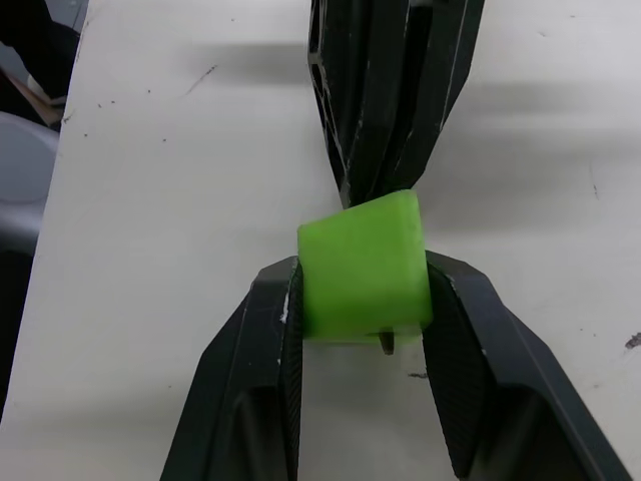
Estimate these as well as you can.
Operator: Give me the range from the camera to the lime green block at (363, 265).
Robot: ~8.2 centimetres
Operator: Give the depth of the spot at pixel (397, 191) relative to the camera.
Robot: ~8.2 centimetres
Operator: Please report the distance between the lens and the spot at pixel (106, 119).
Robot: ~12.3 centimetres
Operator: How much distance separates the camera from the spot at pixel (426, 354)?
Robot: ~8.5 centimetres
